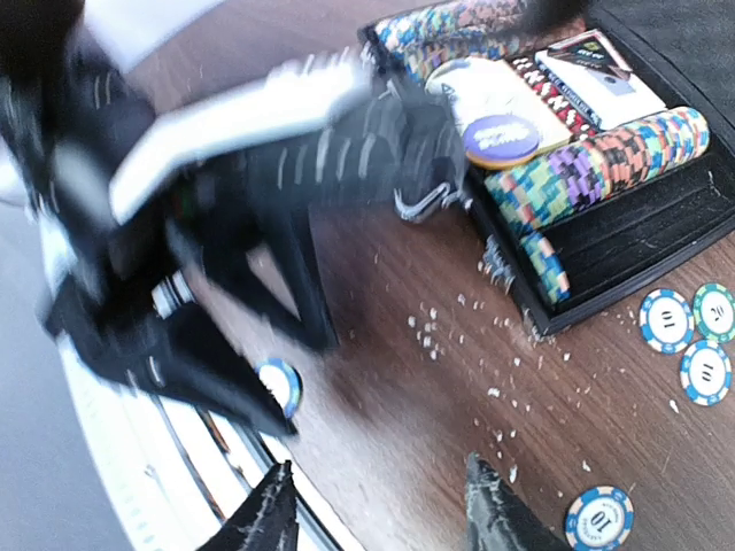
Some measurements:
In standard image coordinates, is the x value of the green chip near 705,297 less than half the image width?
No
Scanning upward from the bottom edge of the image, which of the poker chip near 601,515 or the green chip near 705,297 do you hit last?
The green chip
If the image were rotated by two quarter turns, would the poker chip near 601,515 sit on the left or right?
Left
